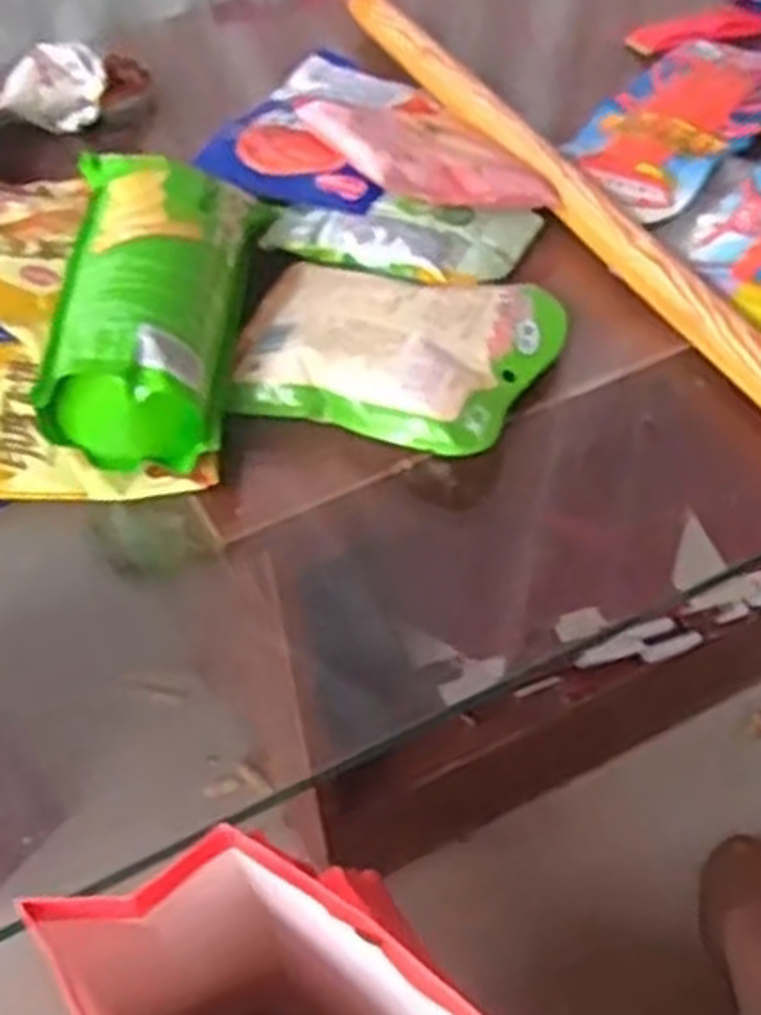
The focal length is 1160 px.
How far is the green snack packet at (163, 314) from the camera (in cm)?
56.6
